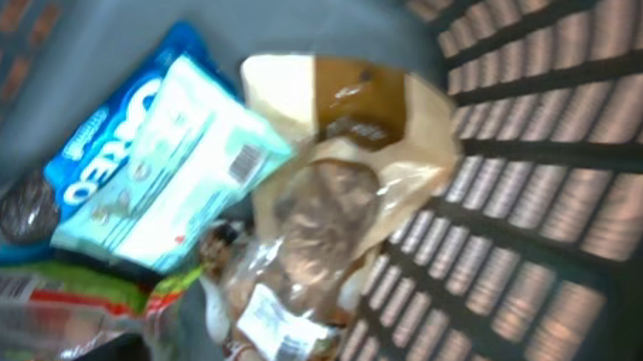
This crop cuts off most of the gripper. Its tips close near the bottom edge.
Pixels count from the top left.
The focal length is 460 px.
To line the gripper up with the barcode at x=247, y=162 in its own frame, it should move 8.4 cm to the left and 3.4 cm down.
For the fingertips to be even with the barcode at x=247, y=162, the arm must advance 19.4 cm.
